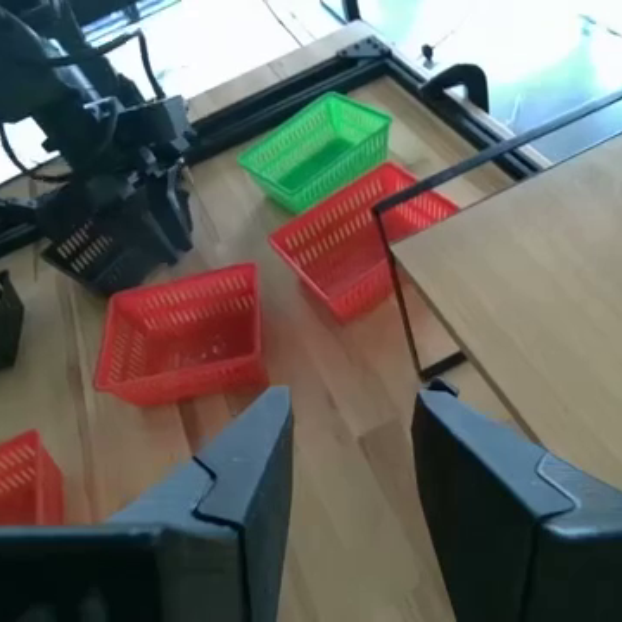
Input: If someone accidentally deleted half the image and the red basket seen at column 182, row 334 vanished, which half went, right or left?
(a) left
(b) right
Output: a
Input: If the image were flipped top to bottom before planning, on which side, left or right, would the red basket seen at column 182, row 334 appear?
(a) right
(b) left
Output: b
